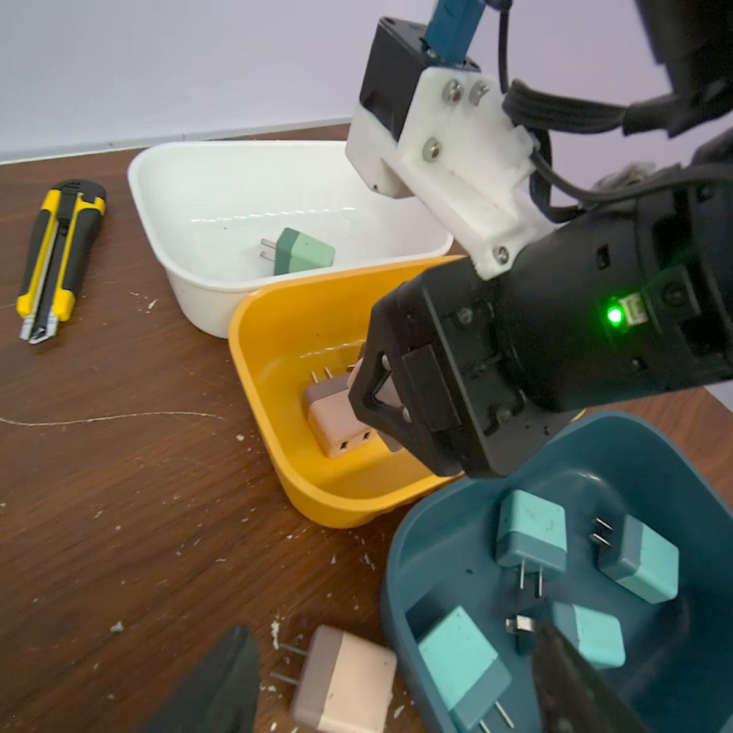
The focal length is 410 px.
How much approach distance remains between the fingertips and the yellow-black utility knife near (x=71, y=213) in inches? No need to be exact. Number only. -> 12
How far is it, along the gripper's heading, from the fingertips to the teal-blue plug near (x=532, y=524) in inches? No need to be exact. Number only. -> 6
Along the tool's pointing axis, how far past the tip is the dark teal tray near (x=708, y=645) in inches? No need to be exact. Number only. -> 4
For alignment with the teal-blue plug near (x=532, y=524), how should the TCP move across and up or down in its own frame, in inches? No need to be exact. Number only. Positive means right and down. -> (4, 4)
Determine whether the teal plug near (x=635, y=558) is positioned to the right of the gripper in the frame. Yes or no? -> yes
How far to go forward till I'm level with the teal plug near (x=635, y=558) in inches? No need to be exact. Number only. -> 6
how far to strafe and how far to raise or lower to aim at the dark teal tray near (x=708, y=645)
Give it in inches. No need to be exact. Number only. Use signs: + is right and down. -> (8, 7)
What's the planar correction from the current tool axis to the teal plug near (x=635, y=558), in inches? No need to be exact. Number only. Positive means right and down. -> (7, 5)
